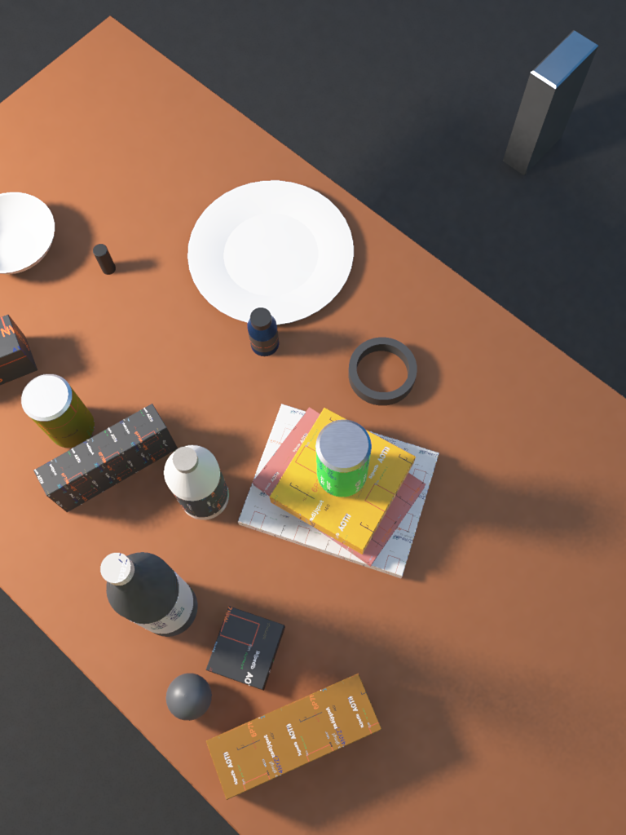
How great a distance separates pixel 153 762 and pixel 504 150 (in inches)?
66.32

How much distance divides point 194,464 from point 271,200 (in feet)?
1.70

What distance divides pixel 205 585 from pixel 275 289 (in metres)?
0.45

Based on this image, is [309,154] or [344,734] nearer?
[344,734]

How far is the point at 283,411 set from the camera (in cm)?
117.9

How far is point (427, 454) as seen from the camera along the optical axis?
1154 mm

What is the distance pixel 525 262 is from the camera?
204.8 centimetres

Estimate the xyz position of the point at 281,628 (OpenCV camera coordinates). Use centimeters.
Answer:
(-4.0, 27.1, 107.0)

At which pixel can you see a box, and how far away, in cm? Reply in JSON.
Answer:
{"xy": [245, 647], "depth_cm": 106.2}

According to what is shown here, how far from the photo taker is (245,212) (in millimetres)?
1311

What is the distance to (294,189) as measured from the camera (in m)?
1.32

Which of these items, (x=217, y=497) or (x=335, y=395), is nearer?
(x=217, y=497)

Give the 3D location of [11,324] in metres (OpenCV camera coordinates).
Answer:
(-0.426, -0.132, 1.175)

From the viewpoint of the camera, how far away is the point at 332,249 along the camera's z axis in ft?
4.20

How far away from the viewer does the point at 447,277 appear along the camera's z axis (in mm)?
1273

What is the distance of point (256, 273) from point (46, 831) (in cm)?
117.2

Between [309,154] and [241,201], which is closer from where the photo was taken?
[241,201]

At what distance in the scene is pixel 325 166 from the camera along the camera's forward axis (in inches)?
84.81
